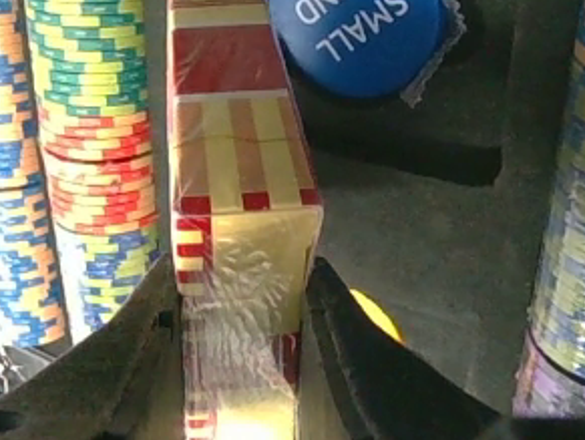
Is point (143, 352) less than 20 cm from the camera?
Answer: Yes.
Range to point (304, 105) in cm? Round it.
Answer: About 22 cm.
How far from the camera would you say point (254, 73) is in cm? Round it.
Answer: About 14 cm.
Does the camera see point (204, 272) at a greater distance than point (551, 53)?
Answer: No.
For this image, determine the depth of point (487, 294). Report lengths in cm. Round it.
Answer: About 20 cm.
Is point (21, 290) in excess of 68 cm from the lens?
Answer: No.
